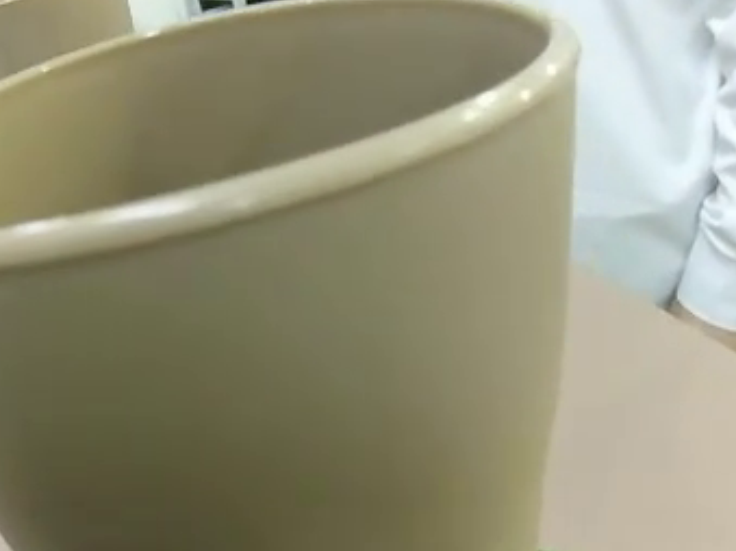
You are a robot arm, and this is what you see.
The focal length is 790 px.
Operator: How far away does pixel (506, 341) sit from the point where this was shot?
Robot: Approximately 0.066 m
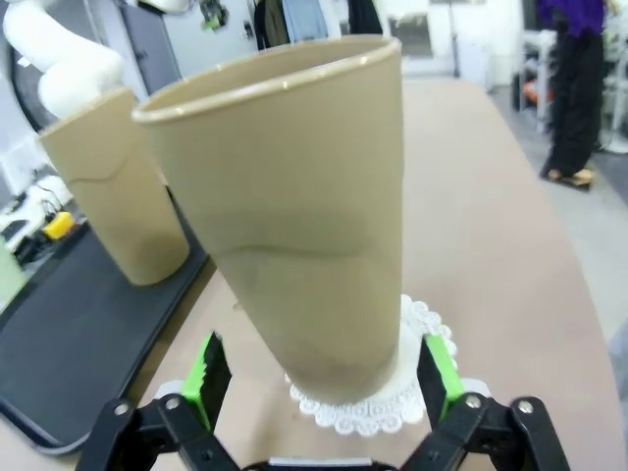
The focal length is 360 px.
Operator: How far away does the lacy coaster located at (364, 417) sit from the point where this was shot?
Robot: Approximately 0.163 m
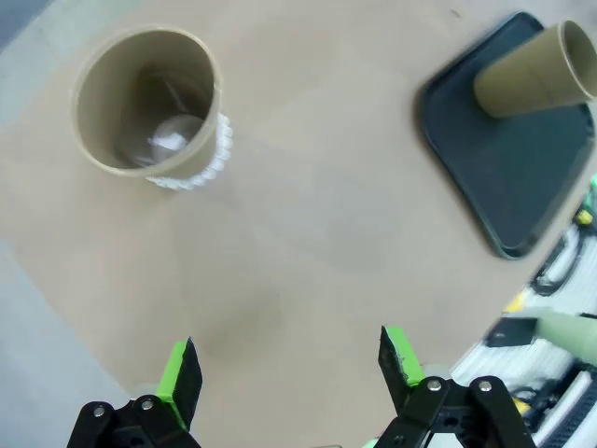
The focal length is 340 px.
Operator: How far away does the tray located at (509, 178) sit from the point where this was shot?
Robot: Approximately 0.391 m
